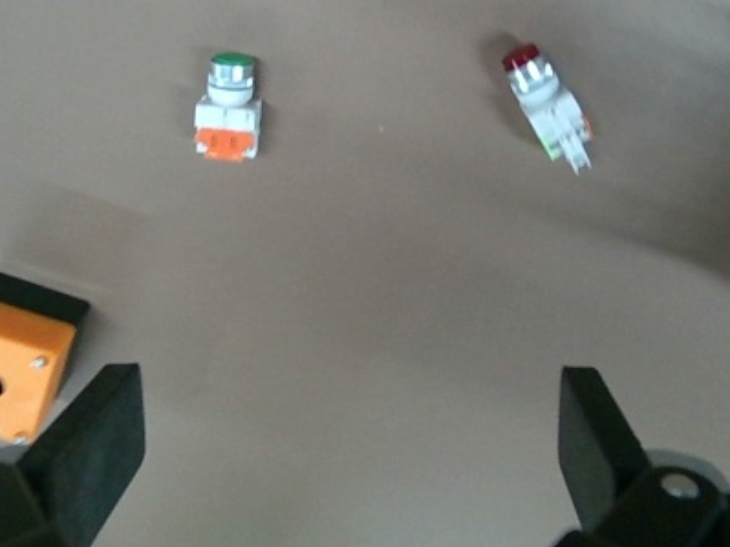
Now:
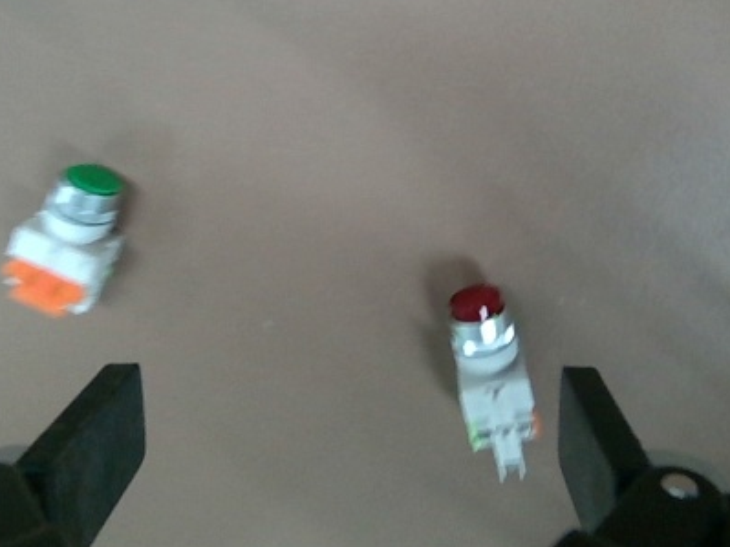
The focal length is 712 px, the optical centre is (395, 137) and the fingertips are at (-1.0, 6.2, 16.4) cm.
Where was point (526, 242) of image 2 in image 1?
[541, 8]
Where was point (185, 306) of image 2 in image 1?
[319, 134]
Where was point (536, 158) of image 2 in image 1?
out of view
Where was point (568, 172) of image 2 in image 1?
out of view
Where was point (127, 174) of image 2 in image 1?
[250, 53]
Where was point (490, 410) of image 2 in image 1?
[553, 124]
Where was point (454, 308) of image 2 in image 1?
[506, 66]
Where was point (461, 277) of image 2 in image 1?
[505, 47]
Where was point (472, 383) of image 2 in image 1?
[535, 110]
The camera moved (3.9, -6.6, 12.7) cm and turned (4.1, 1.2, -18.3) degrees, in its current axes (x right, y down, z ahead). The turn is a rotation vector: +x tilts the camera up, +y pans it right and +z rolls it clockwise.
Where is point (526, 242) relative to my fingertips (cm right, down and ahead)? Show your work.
Same point in image 1: (541, 8)
Lens distortion: small
Corrected for the turn = (541, 8) rotated by (-4.1, -1.2, 18.3) degrees = (549, 109)
Shift in y = 109 - 242 = -133 px
Pixels from centre = 109 - 137 = -28 px
Depth = (focal length * move down - pixels from centre * move ahead) / shift = (712 * (-6.6) - (-28) * 12.7) / (-133) = (-4699.2 - (-355.6)) / (-133) = -4343.6 / (-133) = 32.7 cm
Right of the camera = (x - centre x) * depth / focal length = (526 - 395) * 32.7 / 712 = 6.0 cm
Down from the camera = (y - centre y) * depth / focal length = (242 - 137) * 32.7 / 712 = 4.8 cm
From the fingertips = (right, down, depth) - fingertips = (6.0, 4.8, 32.7) - (-1.0, 6.2, 16.4) = (7.0, -1.4, 16.3) cm
Between the fingers? no
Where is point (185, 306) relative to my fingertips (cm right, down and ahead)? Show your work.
Same point in image 1: (319, 134)
Lens distortion: small
Corrected for the turn = (319, 134) rotated by (-4.1, -1.2, 18.3) degrees = (301, 158)
Shift in y = 158 - 306 = -148 px
Pixels from centre = 158 - 137 = 21 px
Depth = (focal length * move down - pixels from centre * move ahead) / shift = (712 * (-6.6) - 21 * 12.7) / (-148) = (-4699.2 - 266.7) / (-148) = -4965.9 / (-148) = 33.6 cm
Right of the camera = (x - centre x) * depth / focal length = (185 - 395) * 33.6 / 712 = -9.9 cm
Down from the camera = (y - centre y) * depth / focal length = (306 - 137) * 33.6 / 712 = 8.0 cm
From the fingertips = (right, down, depth) - fingertips = (-9.9, 8.0, 33.6) - (-1.0, 6.2, 16.4) = (-8.9, 1.8, 17.2) cm
Between the fingers? no
